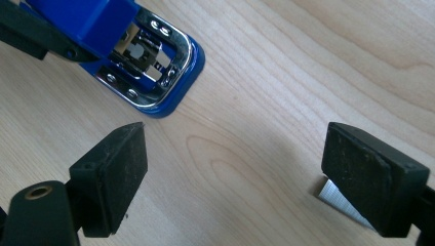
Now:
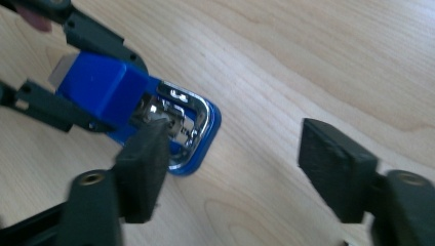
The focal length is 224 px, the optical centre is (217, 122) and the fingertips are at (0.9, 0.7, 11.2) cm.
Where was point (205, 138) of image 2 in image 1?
[184, 79]
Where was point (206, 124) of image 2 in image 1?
[186, 64]
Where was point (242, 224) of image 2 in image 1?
[225, 161]
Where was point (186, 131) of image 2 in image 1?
[161, 68]
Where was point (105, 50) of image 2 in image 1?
out of view
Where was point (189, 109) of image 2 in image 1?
[168, 43]
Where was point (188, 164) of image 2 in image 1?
[164, 103]
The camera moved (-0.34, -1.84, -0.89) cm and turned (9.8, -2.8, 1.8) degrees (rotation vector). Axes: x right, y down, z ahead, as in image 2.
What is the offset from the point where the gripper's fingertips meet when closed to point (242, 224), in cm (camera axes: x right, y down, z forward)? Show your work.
Match in image 1: (225, 161)
Lens distortion: small, but there's too little parallax to triangulate reliably
Estimated depth ~ 14.2 cm
Right of the camera = (x - centre x) * depth / focal length = (242 - 217) * 14.2 / 224 = 1.6 cm
Down from the camera = (y - centre y) * depth / focal length = (224 - 122) * 14.2 / 224 = 6.5 cm
Offset = (right, down, depth) - fingertips = (1.6, 6.5, 14.2) - (0.9, 0.7, 11.2) = (0.7, 5.8, 3.0) cm
Is that point where the fingertips would close? no
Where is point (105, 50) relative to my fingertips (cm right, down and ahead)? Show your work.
Match in image 1: out of view, so can't triangulate
Estimated depth ~ 9.8 cm
Right of the camera = (x - centre x) * depth / focal length = (105 - 217) * 9.8 / 224 = -4.9 cm
Down from the camera = (y - centre y) * depth / focal length = (50 - 122) * 9.8 / 224 = -3.1 cm
Offset = (right, down, depth) - fingertips = (-4.9, -3.1, 9.8) - (0.9, 0.7, 11.2) = (-5.8, -3.8, -1.4) cm
Is that point where the fingertips would close? no
